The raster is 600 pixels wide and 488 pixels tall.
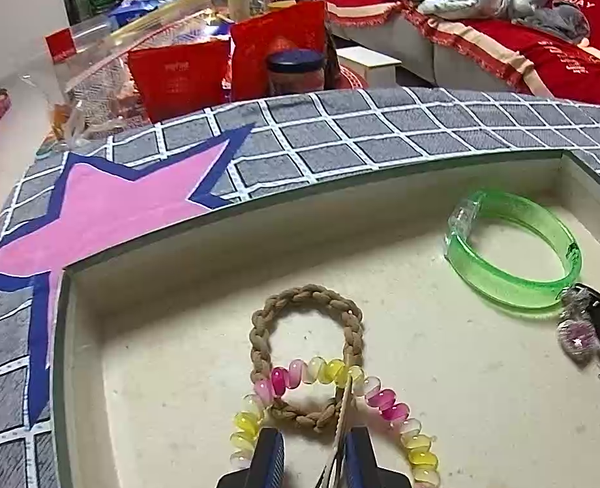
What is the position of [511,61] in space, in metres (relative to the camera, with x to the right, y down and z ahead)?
(0.608, -0.586, 1.006)

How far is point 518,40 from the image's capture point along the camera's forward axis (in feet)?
3.356

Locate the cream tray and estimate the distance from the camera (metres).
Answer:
(507, 477), 0.109 metres

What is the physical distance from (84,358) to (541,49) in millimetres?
1321

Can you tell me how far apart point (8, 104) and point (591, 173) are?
3610mm

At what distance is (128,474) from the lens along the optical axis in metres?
0.119

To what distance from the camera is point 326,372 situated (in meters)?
0.128

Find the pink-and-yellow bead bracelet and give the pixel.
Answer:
[403, 432]

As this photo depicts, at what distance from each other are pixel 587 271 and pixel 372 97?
0.735 ft

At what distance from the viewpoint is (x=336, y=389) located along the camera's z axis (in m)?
0.130

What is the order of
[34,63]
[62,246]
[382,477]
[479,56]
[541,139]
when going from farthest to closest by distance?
1. [479,56]
2. [34,63]
3. [541,139]
4. [62,246]
5. [382,477]

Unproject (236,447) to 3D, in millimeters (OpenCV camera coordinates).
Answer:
(-23, 69, 126)

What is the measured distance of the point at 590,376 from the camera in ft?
0.442

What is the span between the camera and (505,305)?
16.4cm

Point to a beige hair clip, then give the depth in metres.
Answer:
(333, 464), 0.113 metres

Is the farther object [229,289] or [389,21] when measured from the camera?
[389,21]

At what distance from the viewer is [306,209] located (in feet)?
0.588

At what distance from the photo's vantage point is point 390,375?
14.3 cm

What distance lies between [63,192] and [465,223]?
0.267 metres

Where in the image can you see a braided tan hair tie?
[304, 340]

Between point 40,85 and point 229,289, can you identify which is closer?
point 229,289
